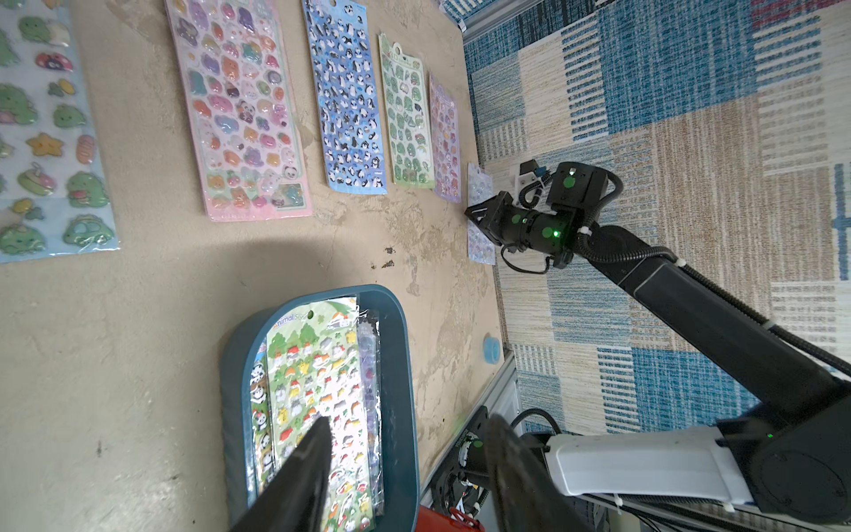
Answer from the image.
distance left right from fingers to the teal storage box located at column 396, row 369, in millimetres? Digits only. Positive means left.
+16
how far do the fingers have to go forward to get to the teal storage box located at column 396, row 369
Give it in millimetres. Digits only.
163
